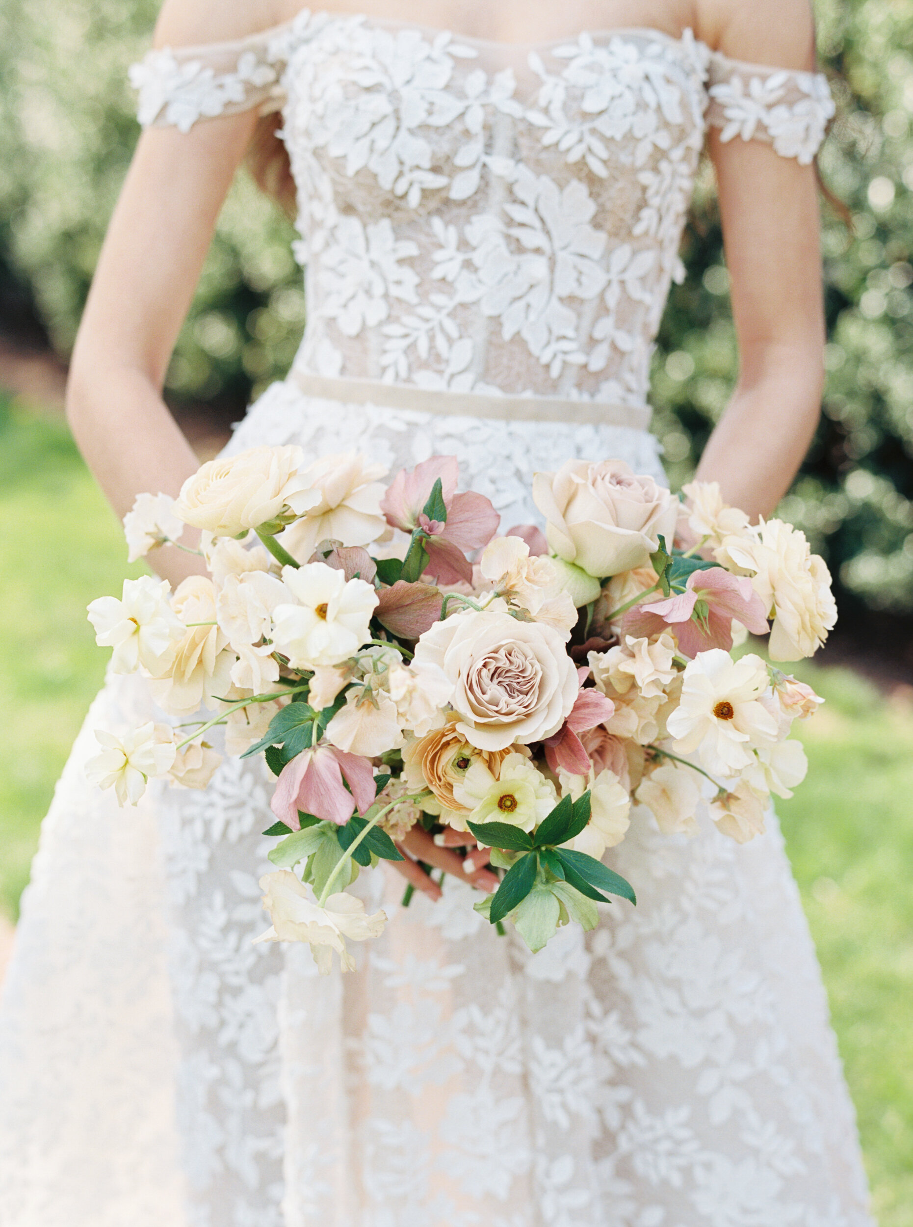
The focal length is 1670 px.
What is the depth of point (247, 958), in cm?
121.7
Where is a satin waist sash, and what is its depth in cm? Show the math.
Location: (470, 401)
Endpoints: (289, 377), (649, 421)
Apparent size = √((649 − 289)² + (421 − 377)²) = 363 px
Physical size ≈ 26.0 cm
Distance = focal length × physical size / apparent size = 1670 × 26.0 / 363 = 119.6 cm
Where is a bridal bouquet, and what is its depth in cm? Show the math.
Location: (463, 673)
Endpoints: (113, 660), (813, 697)
Apparent size = √((813 − 113)² + (697 − 660)²) = 701 px
Physical size ≈ 37.5 cm
Distance = focal length × physical size / apparent size = 1670 × 37.5 / 701 = 89.3 cm
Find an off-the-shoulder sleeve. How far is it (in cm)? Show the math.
Location: (215, 77)
Endpoints: (138, 103), (306, 37)
Apparent size = √((306 − 138)² + (103 − 37)²) = 180 px
Physical size ≈ 12.9 cm
Distance = focal length × physical size / apparent size = 1670 × 12.9 / 180 = 119.7 cm
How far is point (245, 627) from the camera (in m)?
0.87
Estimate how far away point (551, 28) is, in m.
1.15
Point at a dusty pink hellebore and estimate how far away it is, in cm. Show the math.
Location: (718, 616)
Endpoints: (621, 627), (762, 601)
Apparent size = √((762 − 621)² + (627 − 601)²) = 143 px
Physical size ≈ 7.7 cm
Distance = focal length × physical size / apparent size = 1670 × 7.7 / 143 = 89.9 cm
